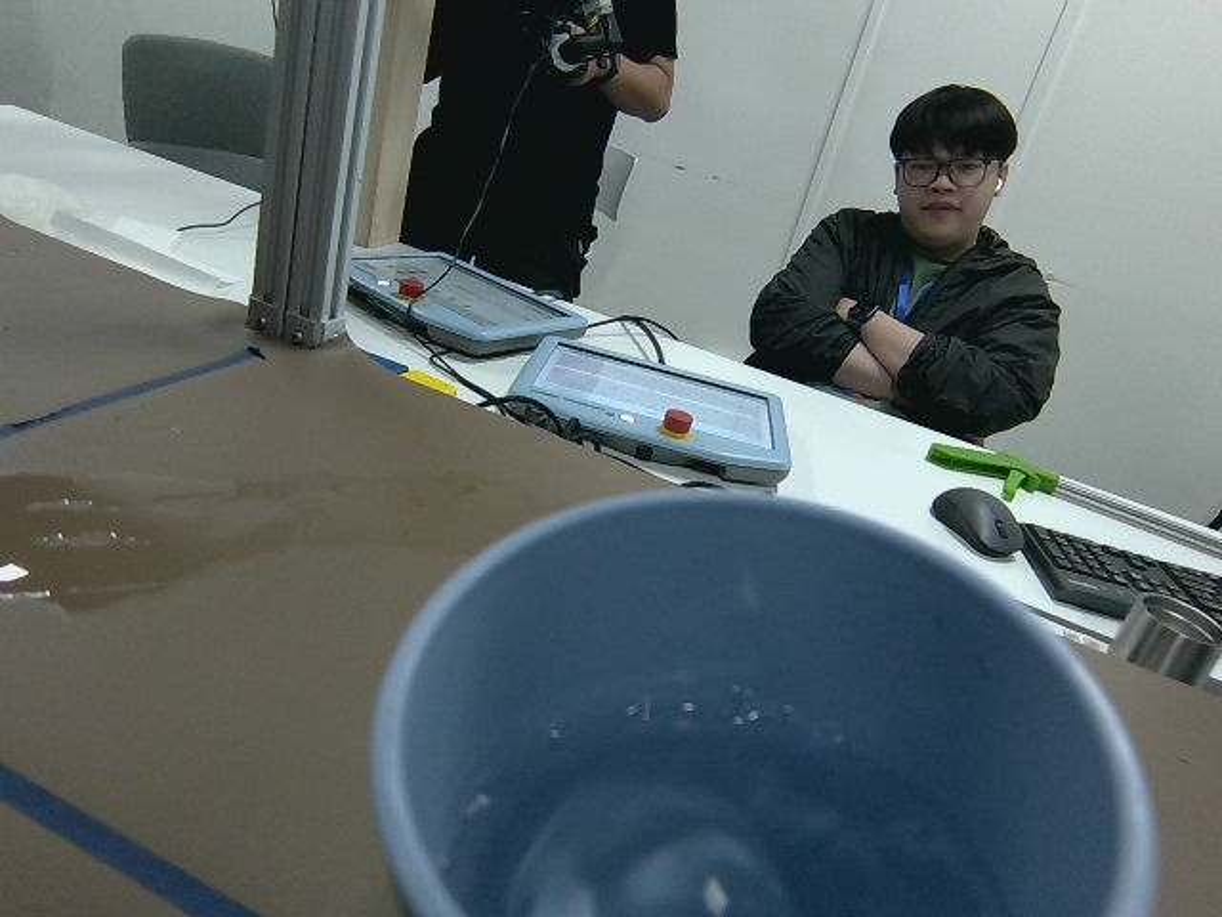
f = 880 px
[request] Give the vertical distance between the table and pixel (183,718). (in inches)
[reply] 0.0
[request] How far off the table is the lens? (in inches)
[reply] 10.1
